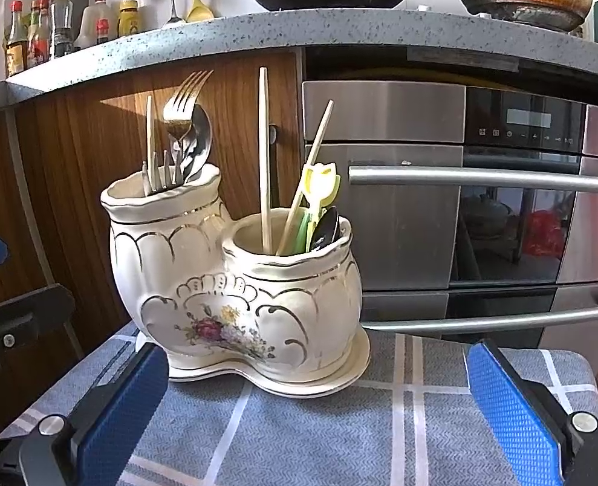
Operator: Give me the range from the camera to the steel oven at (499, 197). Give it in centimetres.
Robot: Looks like 44.6 cm.
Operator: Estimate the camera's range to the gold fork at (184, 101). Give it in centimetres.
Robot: Close to 24.8 cm.
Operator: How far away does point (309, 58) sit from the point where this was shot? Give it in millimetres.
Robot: It's 426 mm away.
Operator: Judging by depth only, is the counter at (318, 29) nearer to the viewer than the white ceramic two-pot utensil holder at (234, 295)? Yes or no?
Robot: no
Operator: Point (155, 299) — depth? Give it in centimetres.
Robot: Looks like 21.9 cm.
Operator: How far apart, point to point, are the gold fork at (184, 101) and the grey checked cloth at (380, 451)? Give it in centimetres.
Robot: Roughly 27.4 cm in a straight line.
